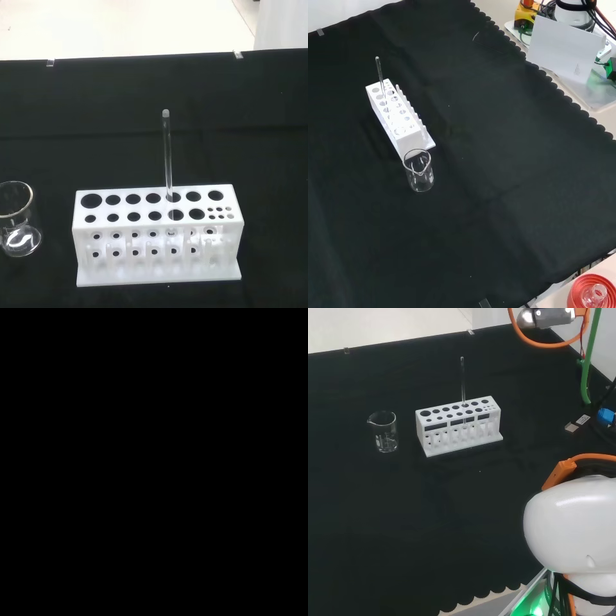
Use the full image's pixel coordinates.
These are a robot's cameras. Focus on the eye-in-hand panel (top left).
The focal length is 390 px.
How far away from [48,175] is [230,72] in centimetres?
53.3

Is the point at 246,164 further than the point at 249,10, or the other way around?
the point at 249,10

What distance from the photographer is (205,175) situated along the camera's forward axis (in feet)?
2.340

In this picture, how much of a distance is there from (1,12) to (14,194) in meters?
2.797

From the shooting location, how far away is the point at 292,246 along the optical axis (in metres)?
0.602

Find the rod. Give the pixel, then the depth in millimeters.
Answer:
(167, 157), 486 millimeters

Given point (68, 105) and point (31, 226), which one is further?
point (68, 105)

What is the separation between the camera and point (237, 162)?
73.9 centimetres

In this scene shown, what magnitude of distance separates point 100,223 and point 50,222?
0.146 metres

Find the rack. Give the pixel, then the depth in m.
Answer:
(157, 234), 0.532 m

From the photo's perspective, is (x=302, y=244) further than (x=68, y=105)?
No

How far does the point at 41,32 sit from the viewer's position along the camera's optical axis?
2672 millimetres

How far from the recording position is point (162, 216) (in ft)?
1.726

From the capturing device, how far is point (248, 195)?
0.679m

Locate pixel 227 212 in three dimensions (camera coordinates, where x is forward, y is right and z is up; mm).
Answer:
(535, 99, -79)

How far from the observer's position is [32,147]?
2.505 feet

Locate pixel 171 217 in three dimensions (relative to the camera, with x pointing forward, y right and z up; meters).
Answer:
(0.547, 0.024, -0.089)

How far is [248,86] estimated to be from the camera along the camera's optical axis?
938mm

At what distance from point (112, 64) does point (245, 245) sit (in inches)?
23.85
